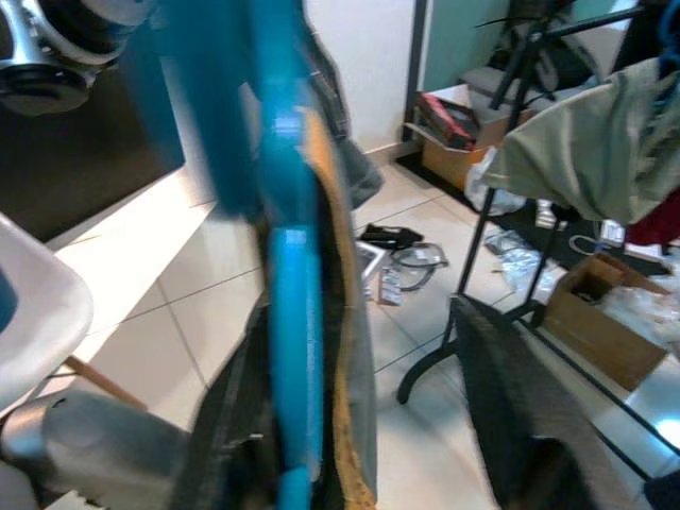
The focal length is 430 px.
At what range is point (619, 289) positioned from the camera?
3.679 feet

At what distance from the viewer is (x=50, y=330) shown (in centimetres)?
86.1

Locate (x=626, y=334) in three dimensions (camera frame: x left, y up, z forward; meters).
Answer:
(-0.690, -0.203, 1.035)

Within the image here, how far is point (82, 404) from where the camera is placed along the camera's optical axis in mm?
384

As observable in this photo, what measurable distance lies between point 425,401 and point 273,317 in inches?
43.69

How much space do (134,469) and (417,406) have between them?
2.690ft

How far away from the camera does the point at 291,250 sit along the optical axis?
3.10 inches

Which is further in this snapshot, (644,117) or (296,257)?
(644,117)

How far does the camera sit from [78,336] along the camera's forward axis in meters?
0.856

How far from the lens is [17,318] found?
825 mm

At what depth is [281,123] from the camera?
80 millimetres

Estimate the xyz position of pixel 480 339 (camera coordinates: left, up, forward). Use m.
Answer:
(-0.029, -0.019, 0.090)

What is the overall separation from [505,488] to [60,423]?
40.4 centimetres

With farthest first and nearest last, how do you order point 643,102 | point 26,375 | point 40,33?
point 26,375, point 643,102, point 40,33

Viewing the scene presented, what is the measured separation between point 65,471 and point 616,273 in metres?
1.239

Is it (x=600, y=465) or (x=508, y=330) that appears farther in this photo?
(x=508, y=330)

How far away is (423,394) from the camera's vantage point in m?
1.112

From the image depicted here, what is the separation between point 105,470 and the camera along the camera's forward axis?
1.219ft

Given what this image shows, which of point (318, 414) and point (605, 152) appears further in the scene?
point (605, 152)

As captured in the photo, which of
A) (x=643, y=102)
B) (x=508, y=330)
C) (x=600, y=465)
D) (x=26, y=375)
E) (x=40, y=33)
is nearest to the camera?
(x=600, y=465)

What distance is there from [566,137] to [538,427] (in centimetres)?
58.7

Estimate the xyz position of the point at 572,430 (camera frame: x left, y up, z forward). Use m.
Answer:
(-0.037, -0.029, 0.068)

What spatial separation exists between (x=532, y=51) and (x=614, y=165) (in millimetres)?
199
